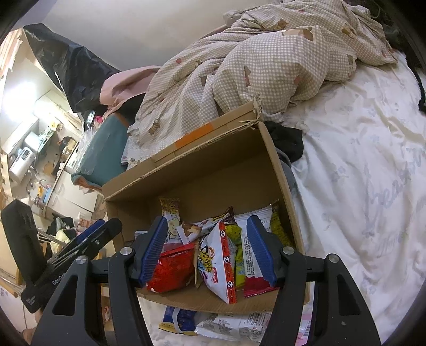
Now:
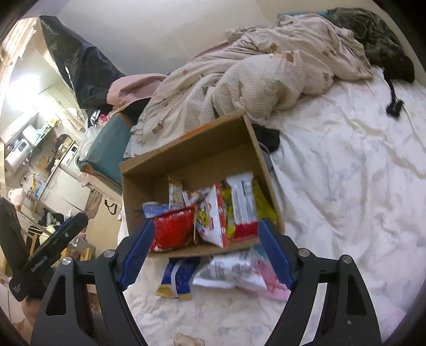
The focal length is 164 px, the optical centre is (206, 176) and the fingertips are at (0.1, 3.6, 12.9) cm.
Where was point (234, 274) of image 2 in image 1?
[242, 333]
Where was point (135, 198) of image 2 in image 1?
[124, 227]
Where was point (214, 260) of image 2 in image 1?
[217, 319]
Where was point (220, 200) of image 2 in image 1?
[225, 244]
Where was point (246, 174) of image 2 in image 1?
[262, 210]
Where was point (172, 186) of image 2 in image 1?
[166, 214]
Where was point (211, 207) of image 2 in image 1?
[214, 254]
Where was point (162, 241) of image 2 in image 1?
[157, 285]
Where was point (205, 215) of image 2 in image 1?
[207, 258]
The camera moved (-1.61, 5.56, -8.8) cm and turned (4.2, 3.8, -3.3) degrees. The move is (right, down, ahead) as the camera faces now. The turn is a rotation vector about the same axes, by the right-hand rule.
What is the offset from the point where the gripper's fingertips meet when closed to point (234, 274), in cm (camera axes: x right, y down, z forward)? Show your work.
Same point in image 1: (242, 333)
Lens distortion: too large to triangulate
Estimated depth ≈ 19.4 cm
Right of the camera ≈ 3.9 cm
Down from the camera ≈ 13.3 cm
Offset = (right, down, depth) - fingertips = (3.9, 13.3, 19.4) - (0.1, 3.6, 12.9) = (3.8, 9.7, 6.5) cm
Between the fingers? no
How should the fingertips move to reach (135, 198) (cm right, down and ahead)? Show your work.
Same point in image 1: (124, 227)
Lens distortion: too large to triangulate
Estimated depth ≈ 33.8 cm
Right of the camera ≈ -15.8 cm
Down from the camera ≈ 4.8 cm
Offset = (right, down, depth) - fingertips = (-15.8, 4.8, 33.8) - (0.1, 3.6, 12.9) = (-15.9, 1.2, 20.9) cm
Between the fingers? no
